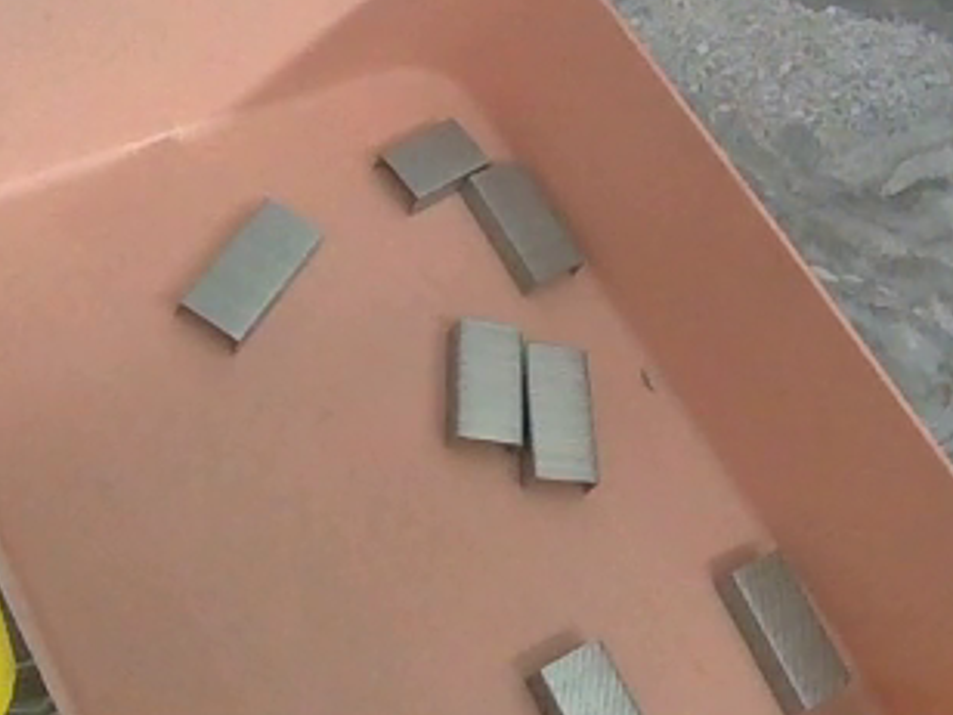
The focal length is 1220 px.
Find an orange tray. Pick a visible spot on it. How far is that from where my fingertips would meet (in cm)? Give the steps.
Where the fingertips would meet: pixel (573, 650), depth ≈ 9.3 cm
Orange tray: pixel (283, 595), depth ≈ 19.0 cm
Ahead = object depth - fingertip depth = 19.0 - 9.3 = 9.7 cm
Right of the fingertips ≈ -4.4 cm
Down from the fingertips ≈ 2.8 cm
Distance = √(ahead² + right² + down²) = √(9.7² + (-4.4)² + 2.8²) = 11.0 cm
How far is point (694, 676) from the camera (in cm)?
20.7
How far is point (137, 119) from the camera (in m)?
0.217
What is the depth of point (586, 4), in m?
0.228
